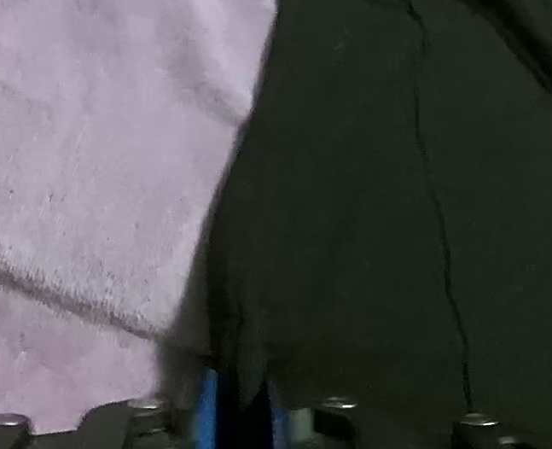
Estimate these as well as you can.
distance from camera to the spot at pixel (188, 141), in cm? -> The camera is 19.6 centimetres from the spot at pixel (188, 141).
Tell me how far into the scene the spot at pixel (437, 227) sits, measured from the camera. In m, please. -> I'd say 0.236 metres.
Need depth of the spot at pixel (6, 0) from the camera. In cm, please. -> Roughly 17.8 centimetres.
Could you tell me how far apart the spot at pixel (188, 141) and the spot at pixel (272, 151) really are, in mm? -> I'd say 29 millimetres.
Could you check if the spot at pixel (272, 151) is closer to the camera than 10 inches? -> Yes.
